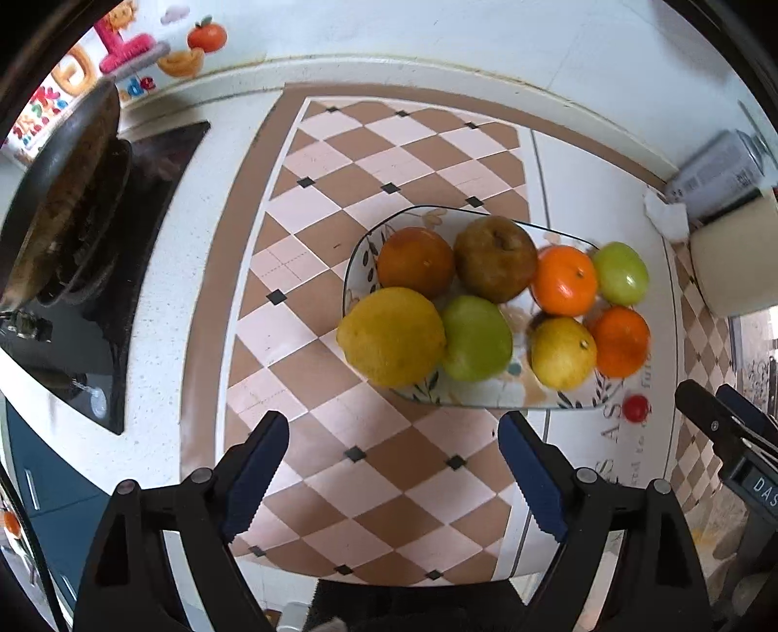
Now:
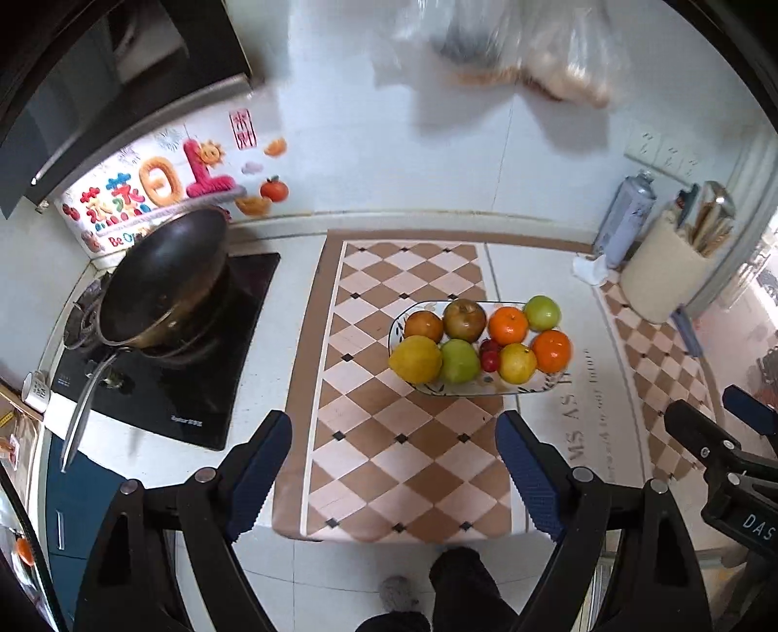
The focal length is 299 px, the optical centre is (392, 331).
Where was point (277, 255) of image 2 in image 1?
[206, 125]
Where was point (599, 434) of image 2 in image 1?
[631, 464]
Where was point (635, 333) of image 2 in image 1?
[697, 322]
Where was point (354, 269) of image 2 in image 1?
[312, 138]
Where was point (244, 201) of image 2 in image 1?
[168, 60]
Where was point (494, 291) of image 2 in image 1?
[541, 207]
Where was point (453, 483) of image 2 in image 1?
[426, 525]
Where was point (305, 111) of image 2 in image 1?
out of view
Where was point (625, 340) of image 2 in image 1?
[686, 330]
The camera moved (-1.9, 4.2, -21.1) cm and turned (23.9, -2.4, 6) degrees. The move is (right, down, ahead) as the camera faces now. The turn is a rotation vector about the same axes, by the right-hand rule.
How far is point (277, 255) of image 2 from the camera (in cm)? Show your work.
Match in image 1: (206, 125)
Lens distortion: too large to triangulate
Depth ≈ 57.7 cm
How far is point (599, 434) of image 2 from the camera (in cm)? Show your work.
Match in image 1: (631, 464)
Lens distortion: too large to triangulate
Depth ≈ 35.7 cm
